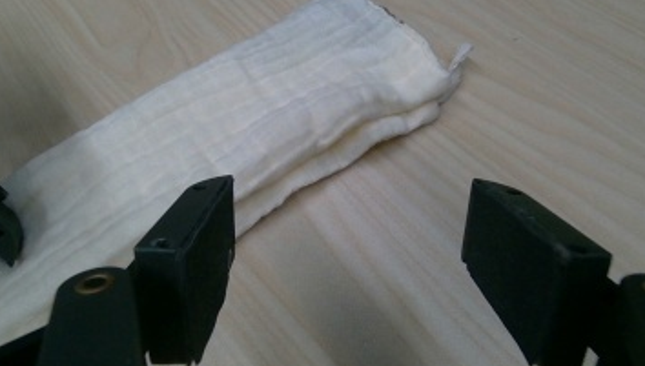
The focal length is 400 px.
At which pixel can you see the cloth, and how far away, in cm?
[226,128], 17.1 cm

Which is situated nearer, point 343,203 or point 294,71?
point 343,203

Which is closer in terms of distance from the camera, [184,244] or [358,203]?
[184,244]

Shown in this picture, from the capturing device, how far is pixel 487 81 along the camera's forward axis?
182 millimetres

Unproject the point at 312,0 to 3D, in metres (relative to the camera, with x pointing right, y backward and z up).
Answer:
(-0.005, -0.209, 0.098)

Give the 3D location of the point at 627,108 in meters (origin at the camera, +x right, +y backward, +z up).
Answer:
(0.133, -0.175, 0.033)

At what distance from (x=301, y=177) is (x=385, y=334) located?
65mm

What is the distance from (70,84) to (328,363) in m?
0.171

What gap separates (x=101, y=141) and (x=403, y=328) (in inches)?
5.67

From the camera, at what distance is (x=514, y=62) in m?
0.188

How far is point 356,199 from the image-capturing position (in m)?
0.155

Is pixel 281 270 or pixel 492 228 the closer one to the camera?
pixel 492 228

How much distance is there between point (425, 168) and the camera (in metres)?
0.161

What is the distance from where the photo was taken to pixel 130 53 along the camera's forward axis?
0.193 m

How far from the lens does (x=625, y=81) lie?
18.2cm

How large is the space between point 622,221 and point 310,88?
0.440ft

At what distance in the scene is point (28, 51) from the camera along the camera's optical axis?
19.5 centimetres

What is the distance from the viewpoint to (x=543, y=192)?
156 mm
